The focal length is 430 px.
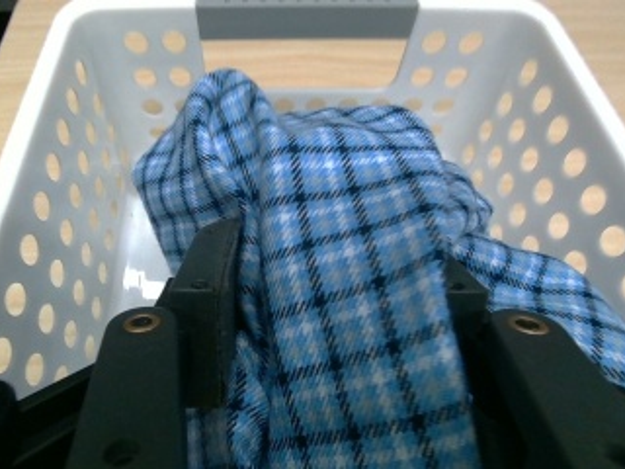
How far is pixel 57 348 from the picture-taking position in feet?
0.398

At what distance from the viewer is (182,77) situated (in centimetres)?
16.7

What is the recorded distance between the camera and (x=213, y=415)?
0.074 meters

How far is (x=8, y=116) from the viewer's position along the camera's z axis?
0.684 feet

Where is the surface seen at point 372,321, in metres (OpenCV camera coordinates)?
(0.009, 0.014, 0.068)

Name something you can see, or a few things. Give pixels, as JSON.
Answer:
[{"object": "grey handle", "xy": [307, 18]}]

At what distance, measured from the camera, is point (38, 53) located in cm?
23.4

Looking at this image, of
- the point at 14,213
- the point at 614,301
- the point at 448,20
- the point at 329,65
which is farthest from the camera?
the point at 329,65

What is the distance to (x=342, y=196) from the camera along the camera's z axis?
74 mm

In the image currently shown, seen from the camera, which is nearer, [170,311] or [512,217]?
[170,311]

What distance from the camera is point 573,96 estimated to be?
0.464 ft

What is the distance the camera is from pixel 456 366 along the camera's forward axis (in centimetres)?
6.5

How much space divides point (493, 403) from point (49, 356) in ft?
0.378

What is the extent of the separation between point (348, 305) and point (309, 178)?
2.3cm

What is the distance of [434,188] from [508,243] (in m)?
0.112

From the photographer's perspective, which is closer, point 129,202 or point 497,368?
point 497,368

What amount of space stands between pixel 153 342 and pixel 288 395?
0.076 feet

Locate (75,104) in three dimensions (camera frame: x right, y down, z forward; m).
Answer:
(-0.082, -0.045, 0.139)
